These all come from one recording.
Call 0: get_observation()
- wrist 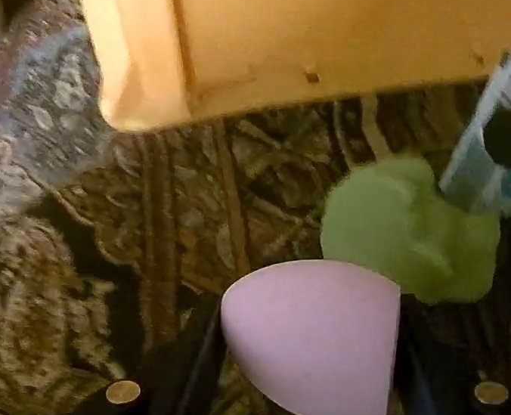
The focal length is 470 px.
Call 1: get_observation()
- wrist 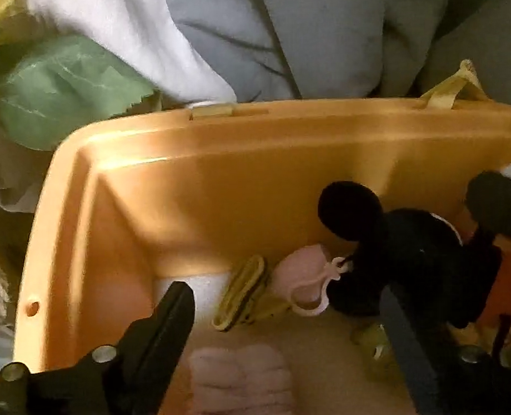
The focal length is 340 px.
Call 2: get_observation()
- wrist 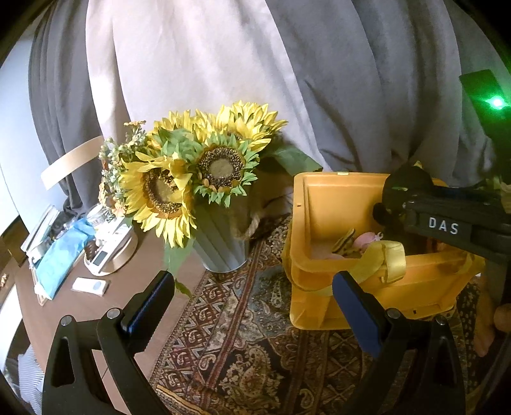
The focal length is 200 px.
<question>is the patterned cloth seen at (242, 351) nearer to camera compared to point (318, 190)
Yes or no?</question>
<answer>Yes</answer>
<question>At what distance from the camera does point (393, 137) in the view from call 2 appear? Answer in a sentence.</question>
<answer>The scene depth at point (393, 137) in the view from call 2 is 27.4cm.</answer>
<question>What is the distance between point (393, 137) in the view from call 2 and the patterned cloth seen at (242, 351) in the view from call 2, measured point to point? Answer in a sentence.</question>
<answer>Point (393, 137) in the view from call 2 and the patterned cloth seen at (242, 351) in the view from call 2 sit about 43.3cm from each other.</answer>
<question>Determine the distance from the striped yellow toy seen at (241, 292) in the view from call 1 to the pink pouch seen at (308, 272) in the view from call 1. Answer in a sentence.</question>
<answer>A straight line from the striped yellow toy seen at (241, 292) in the view from call 1 to the pink pouch seen at (308, 272) in the view from call 1 would be 4.6cm long.</answer>
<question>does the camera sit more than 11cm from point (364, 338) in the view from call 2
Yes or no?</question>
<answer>No</answer>
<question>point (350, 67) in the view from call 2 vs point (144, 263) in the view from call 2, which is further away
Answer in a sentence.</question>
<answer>Between point (350, 67) in the view from call 2 and point (144, 263) in the view from call 2, the object deeper in the scene is point (144, 263) in the view from call 2.</answer>
